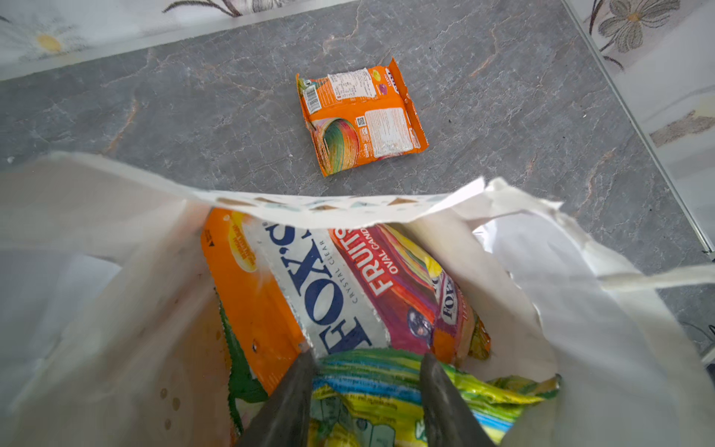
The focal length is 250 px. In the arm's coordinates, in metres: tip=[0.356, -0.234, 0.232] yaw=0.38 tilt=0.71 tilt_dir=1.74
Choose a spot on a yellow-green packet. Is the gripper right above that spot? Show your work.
Yellow-green packet: at (379, 399)
Where the gripper would land: (363, 365)
Error right in the image ≈ 0.006 m
Error up in the image ≈ -0.010 m
Image right, in the arm's axes = (cos(yaw), sin(yaw)) = (cos(0.38), sin(0.38)) = (0.929, 0.371)
Image up, in the arm's axes = (-sin(yaw), cos(yaw)) = (-0.371, 0.929)
Move = error right × image right + error up × image up = 0.006 × (0.929, 0.371) + (-0.010) × (-0.371, 0.929) = (0.009, -0.007) m
Target = tip + move = (0.356, -0.234) + (0.009, -0.007) = (0.365, -0.241) m
Length of the move = √(0.009² + (-0.007)²) = 0.011 m
Lined up (within 0.02 m)? 0.011 < 0.02, so yes
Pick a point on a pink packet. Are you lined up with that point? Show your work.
Pink packet: at (399, 298)
Where the gripper would land: (363, 365)
Error right in the image ≈ 0.022 m
Error up in the image ≈ 0.022 m
Image right, in the arm's axes = (cos(yaw), sin(yaw)) = (cos(0.38), sin(0.38)) = (0.929, 0.371)
Image up, in the arm's axes = (-sin(yaw), cos(yaw)) = (-0.371, 0.929)
Move = error right × image right + error up × image up = 0.022 × (0.929, 0.371) + 0.022 × (-0.371, 0.929) = (0.012, 0.029) m
Target = tip + move = (0.356, -0.234) + (0.012, 0.029) = (0.368, -0.205) m
Length of the move = √(0.012² + 0.029²) = 0.031 m
Lined up (within 0.02 m)? 0.031 ≥ 0.02, so no
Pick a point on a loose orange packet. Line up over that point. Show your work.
Loose orange packet: at (361, 116)
Where the gripper would land: (363, 365)
Error right in the image ≈ 0.033 m
Error up in the image ≈ 0.227 m
Image right, in the arm's axes = (cos(yaw), sin(yaw)) = (cos(0.38), sin(0.38)) = (0.929, 0.371)
Image up, in the arm's axes = (-sin(yaw), cos(yaw)) = (-0.371, 0.929)
Move = error right × image right + error up × image up = 0.033 × (0.929, 0.371) + 0.227 × (-0.371, 0.929) = (-0.054, 0.223) m
Target = tip + move = (0.356, -0.234) + (-0.054, 0.223) = (0.302, -0.011) m
Length of the move = √((-0.054)² + 0.223²) = 0.229 m
Lined up already (within 0.02 m)? 0.229 ≥ 0.02, so no
